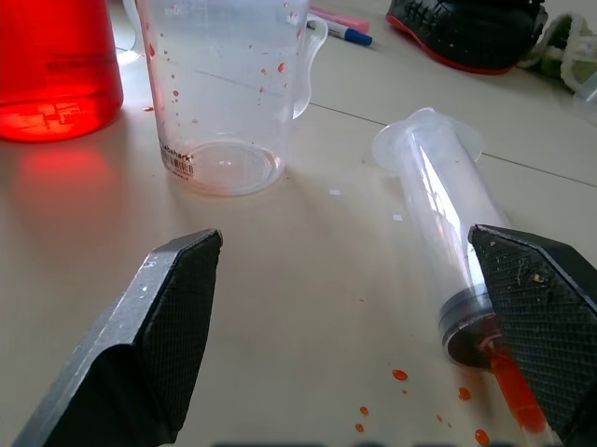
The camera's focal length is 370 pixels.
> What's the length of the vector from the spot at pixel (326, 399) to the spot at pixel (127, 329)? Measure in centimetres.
7.1
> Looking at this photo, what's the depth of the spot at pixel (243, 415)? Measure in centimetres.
9.5
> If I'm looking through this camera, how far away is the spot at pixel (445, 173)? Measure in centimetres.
16.0
